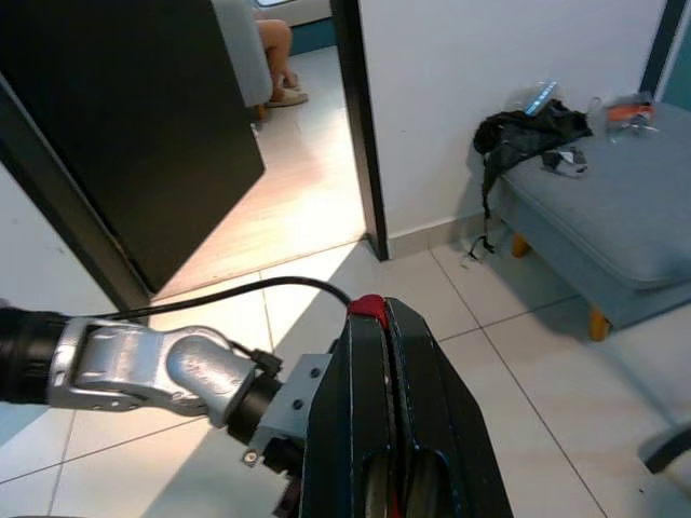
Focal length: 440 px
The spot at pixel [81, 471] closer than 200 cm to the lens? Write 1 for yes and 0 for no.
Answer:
1
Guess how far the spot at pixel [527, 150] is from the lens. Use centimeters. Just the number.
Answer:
103.0
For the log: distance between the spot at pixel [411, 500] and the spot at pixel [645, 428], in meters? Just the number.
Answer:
1.078
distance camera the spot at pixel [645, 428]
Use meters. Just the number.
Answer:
0.897
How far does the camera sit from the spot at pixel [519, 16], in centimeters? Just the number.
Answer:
100.0
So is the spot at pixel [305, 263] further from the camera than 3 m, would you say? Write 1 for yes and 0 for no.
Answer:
0
